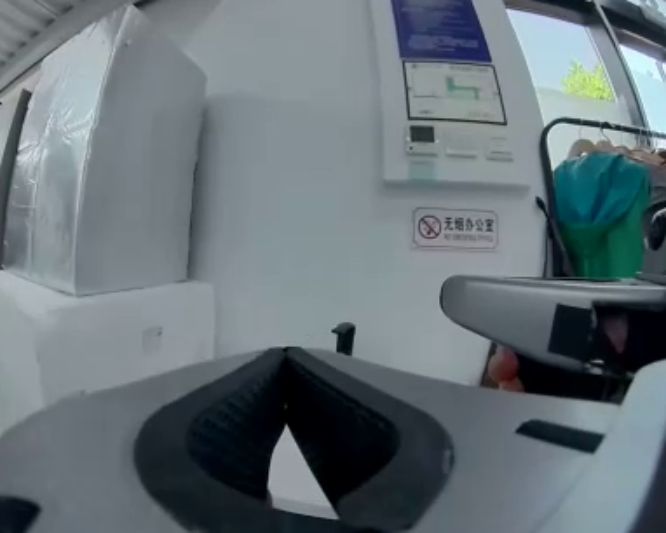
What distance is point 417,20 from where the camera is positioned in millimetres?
649

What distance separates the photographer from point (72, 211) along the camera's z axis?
0.332m

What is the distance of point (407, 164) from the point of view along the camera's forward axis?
0.677 meters

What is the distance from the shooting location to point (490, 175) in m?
0.663

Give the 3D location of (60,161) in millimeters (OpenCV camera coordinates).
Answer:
(-556, -199, 334)

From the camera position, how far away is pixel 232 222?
74.4 centimetres

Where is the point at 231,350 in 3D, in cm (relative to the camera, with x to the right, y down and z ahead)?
(-30.0, 26.6, 75.8)

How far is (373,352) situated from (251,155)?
2.253ft

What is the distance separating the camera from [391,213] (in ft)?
2.374

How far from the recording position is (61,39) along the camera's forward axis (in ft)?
2.409

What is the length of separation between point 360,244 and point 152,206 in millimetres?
549

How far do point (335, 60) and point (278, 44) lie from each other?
0.757 feet

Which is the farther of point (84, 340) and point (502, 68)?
point (502, 68)

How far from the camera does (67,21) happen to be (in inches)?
27.36

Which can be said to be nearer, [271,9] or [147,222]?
[147,222]

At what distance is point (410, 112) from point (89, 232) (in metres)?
0.840

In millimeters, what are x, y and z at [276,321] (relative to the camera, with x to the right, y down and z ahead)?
(-159, 162, 751)

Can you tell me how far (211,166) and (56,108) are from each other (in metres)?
0.481

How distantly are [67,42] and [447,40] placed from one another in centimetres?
117.0

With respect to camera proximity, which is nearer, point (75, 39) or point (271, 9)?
point (75, 39)

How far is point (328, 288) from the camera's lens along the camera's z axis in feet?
2.434
